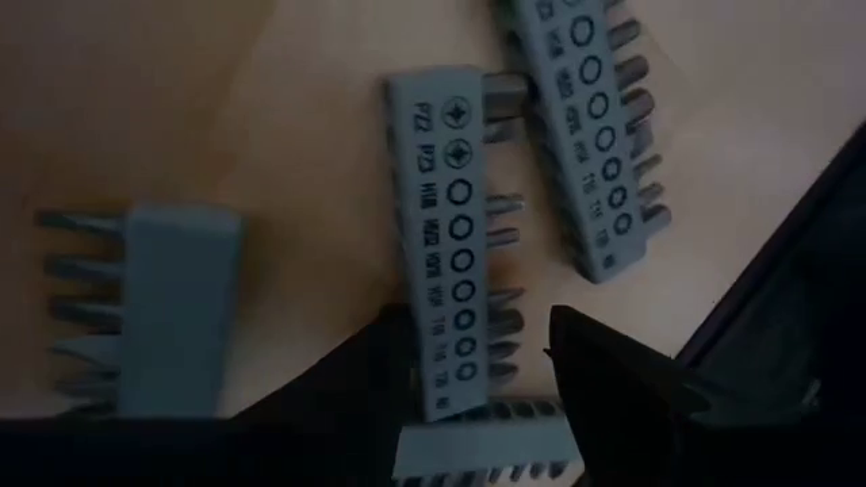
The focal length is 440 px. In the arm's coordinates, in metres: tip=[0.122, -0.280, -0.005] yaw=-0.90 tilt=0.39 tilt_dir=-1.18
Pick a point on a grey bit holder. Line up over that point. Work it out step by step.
Grey bit holder: at (449, 257)
Where the gripper would land: (476, 323)
Offset right in the image ≈ -0.009 m
Offset up in the image ≈ 0.022 m
Image right, in the arm's axes = (cos(yaw), sin(yaw)) = (cos(-0.90), sin(-0.90)) = (0.622, -0.783)
Image up, in the arm's axes = (-sin(yaw), cos(yaw)) = (0.783, 0.622)
Move = offset right × image right + offset up × image up = -0.009 × (0.622, -0.783) + 0.022 × (0.783, 0.622) = (0.012, 0.021) m
Target = tip + move = (0.122, -0.280) + (0.012, 0.021) = (0.134, -0.259) m
Distance to move = √(0.012² + 0.021²) = 0.024 m
Lined up before moving (within 0.02 m)? 0.024 ≥ 0.02, so no
